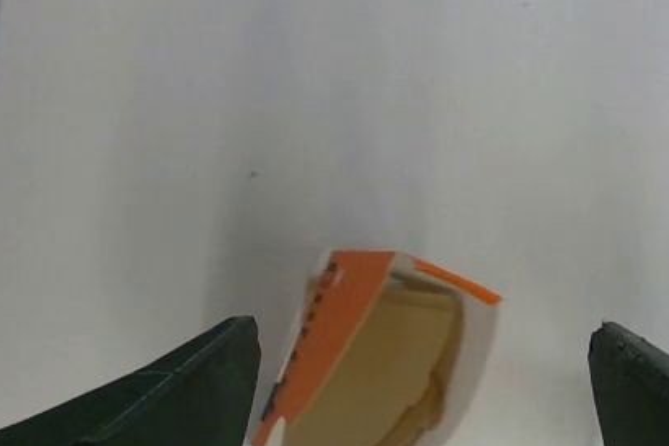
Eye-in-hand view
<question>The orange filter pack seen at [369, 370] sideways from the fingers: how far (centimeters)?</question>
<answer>Around 2.7 cm left.</answer>
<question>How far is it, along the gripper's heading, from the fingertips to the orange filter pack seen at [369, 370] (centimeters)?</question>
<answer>9.5 cm ahead.</answer>
